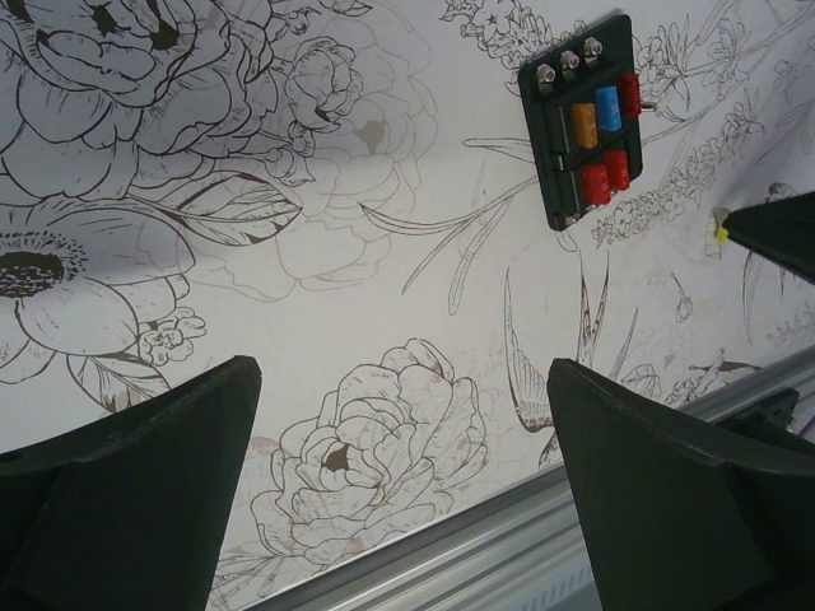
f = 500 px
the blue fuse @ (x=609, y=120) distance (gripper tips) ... 15.8 cm
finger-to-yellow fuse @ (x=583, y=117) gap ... 14.5 cm
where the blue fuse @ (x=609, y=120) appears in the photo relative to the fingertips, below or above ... above
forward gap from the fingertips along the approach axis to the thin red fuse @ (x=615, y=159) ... 12.1 cm
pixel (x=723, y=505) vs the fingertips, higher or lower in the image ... lower
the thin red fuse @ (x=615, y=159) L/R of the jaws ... right
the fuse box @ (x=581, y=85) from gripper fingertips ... 15.8 cm
